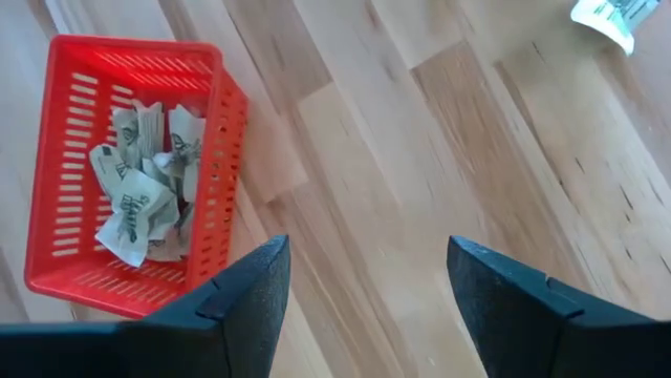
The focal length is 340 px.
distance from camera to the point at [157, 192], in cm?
21.8 centimetres
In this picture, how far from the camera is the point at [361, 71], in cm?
21.9 centimetres
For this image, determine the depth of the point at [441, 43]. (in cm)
20.9 centimetres
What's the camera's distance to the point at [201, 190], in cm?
18.3 centimetres
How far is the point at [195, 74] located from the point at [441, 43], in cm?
15.2 centimetres
